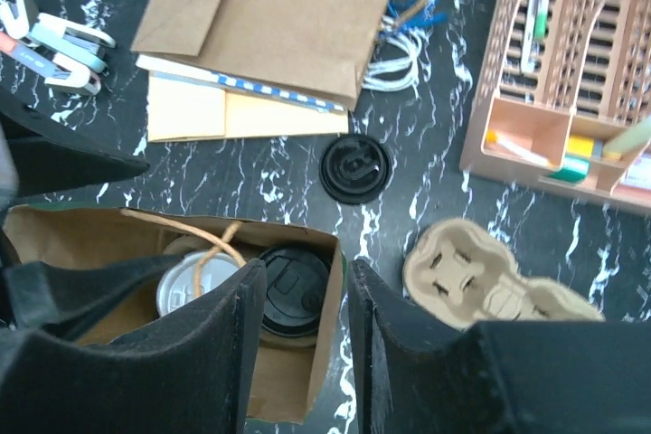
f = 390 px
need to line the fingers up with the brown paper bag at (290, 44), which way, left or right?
My answer: left.
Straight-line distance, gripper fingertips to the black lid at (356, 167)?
About 0.339 m from the black lid at (356, 167).
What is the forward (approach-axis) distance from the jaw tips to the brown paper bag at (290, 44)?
Close to 0.389 m.
